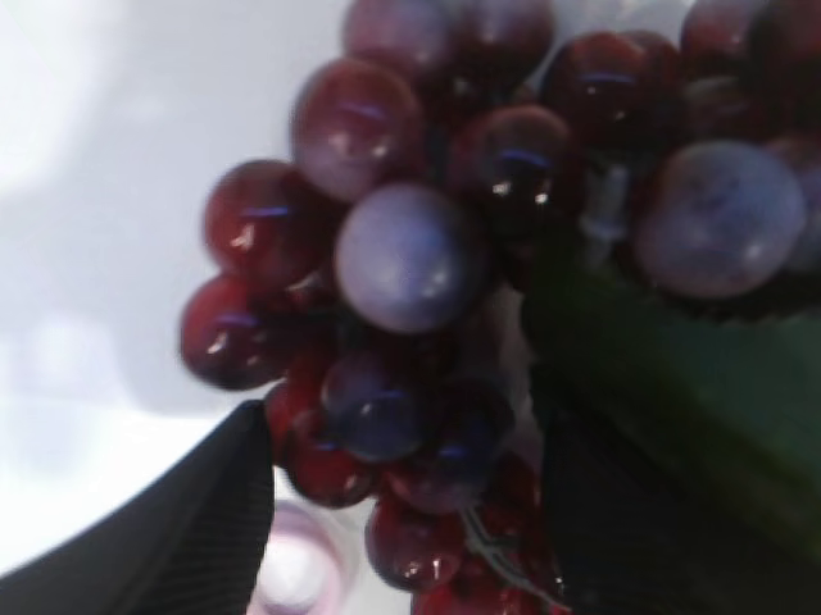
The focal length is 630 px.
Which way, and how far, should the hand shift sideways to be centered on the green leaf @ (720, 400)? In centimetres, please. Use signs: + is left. -3.8
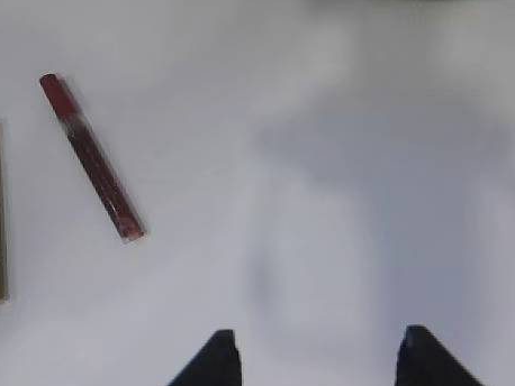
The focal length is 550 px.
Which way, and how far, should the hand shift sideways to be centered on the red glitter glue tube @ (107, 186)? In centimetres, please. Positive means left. 13.7
